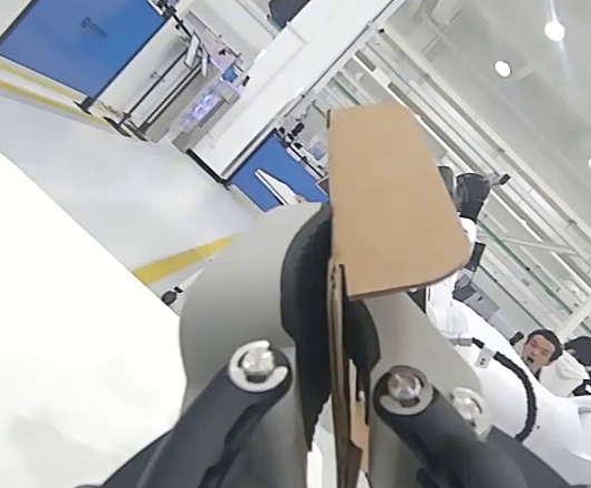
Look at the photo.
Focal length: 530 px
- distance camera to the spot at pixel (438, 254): 10.9 cm
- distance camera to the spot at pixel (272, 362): 9.3 cm
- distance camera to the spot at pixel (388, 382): 9.1 cm
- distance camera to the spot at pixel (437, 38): 570.1 cm
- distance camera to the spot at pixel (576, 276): 573.2 cm
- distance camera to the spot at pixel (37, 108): 348.1 cm
